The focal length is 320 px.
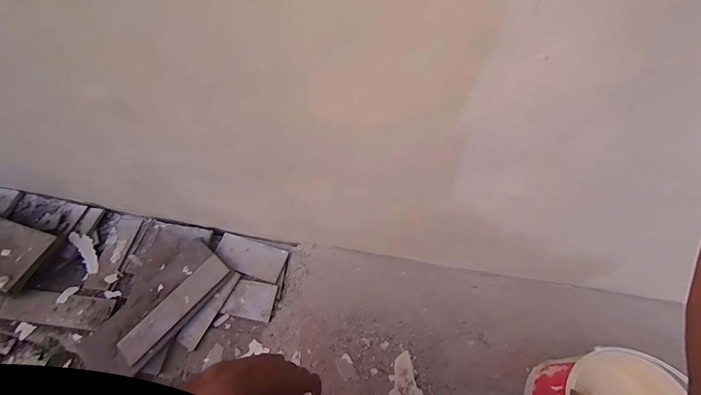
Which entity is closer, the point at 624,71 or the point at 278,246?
the point at 624,71

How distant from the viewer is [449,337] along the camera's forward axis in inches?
27.70

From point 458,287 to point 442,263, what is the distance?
0.066m

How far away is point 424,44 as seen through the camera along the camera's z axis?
334 mm

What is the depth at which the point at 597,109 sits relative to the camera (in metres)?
0.356

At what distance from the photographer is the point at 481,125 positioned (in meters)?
0.407

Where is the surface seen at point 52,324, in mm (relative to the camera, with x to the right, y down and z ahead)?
(-751, 320, 797)

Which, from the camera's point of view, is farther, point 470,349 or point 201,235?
point 201,235

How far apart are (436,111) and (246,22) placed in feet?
0.803

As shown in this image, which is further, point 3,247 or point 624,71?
point 3,247

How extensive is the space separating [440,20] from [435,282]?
0.600 metres

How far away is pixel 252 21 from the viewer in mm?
352

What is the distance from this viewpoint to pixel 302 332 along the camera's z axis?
73.3 centimetres

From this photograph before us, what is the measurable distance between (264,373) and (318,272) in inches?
17.05

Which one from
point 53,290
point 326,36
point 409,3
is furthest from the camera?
point 53,290

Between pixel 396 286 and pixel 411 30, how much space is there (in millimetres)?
589

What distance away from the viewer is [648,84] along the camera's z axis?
32.1cm

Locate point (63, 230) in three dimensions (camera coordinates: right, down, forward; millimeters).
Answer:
(-824, 95, 909)

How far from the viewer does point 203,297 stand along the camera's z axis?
30.51 inches

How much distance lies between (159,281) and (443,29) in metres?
0.855

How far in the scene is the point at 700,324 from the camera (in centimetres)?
21.5

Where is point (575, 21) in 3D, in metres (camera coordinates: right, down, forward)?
(0.208, -0.163, 0.292)

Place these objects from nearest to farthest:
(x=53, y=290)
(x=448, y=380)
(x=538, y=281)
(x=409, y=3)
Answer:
(x=409, y=3)
(x=448, y=380)
(x=538, y=281)
(x=53, y=290)
